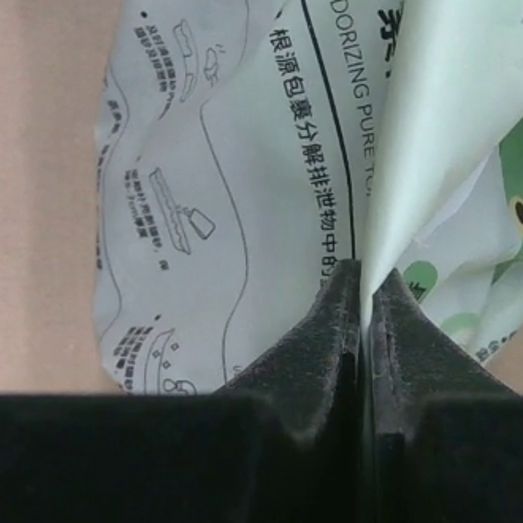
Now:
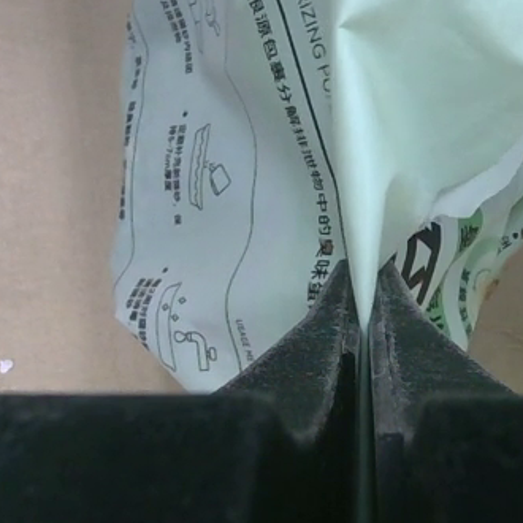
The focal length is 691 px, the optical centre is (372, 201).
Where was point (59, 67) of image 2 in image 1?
[58, 49]
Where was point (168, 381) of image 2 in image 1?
hidden
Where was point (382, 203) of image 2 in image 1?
moved
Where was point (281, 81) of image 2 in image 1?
moved
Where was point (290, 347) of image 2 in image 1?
on the gripper
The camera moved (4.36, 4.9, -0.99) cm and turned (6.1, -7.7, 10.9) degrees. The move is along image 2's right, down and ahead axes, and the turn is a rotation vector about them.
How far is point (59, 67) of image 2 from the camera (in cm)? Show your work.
Same point in image 1: (58, 49)
Lens distortion: small
With the camera's turn undone = (58, 49) rotated by (-6.1, 7.7, -10.9) degrees = (153, 179)
Disparity in y = 179 − 67 = 112 px
Pixels from centre = 179 − 201 = -22 px
Depth = (focal length × move down − pixels from centre × move ahead) ÷ disparity = (691 × 4.9 − (-22) × (-0.99)) ÷ 112 = (3385.9 − 21.78) ÷ 112 = 3364.12 ÷ 112 = 30.0 cm
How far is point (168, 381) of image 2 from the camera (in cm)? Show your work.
Same point in image 1: hidden, so can't triangulate
Depth ≈ 28.2 cm
